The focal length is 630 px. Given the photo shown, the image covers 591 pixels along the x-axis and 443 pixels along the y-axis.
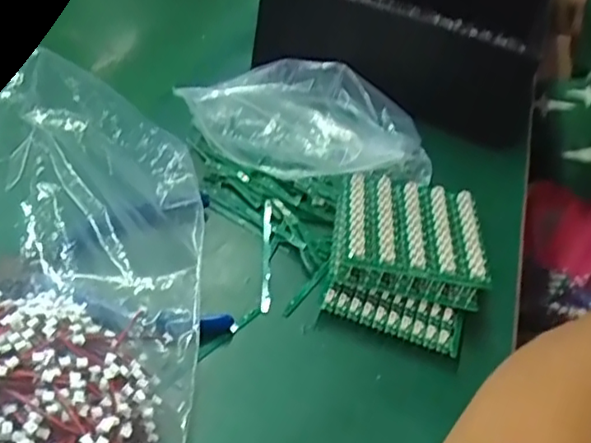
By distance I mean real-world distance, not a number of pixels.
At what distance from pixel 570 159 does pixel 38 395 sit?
99.9cm

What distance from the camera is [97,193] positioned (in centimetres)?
31.7

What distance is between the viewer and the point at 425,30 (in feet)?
1.83

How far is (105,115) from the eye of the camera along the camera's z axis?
340mm

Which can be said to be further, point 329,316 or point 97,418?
point 329,316

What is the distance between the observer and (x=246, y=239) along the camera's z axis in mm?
406

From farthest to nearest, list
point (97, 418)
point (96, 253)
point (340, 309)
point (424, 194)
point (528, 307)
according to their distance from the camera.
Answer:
point (528, 307) → point (424, 194) → point (340, 309) → point (96, 253) → point (97, 418)

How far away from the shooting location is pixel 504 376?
337mm

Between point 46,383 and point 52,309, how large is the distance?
3.7cm

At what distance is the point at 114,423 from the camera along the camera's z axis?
259 millimetres

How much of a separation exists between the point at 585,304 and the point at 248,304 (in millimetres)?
746

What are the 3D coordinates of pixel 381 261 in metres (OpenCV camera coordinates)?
(0.050, 0.023, 0.367)

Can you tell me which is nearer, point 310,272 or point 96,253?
point 96,253

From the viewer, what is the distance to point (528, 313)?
926 millimetres

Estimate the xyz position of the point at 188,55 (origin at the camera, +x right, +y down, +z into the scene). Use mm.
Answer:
(-105, -163, 619)

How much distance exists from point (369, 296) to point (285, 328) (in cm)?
5.3

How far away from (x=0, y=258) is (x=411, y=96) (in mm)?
455

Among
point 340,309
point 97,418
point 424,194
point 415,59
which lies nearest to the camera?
point 97,418

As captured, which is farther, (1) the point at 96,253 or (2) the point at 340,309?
(2) the point at 340,309

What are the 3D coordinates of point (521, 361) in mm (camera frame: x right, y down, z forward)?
(121, 75, 336)

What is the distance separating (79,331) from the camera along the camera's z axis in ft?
0.93

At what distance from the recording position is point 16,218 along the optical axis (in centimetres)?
29.5

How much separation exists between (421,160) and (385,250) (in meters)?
0.14
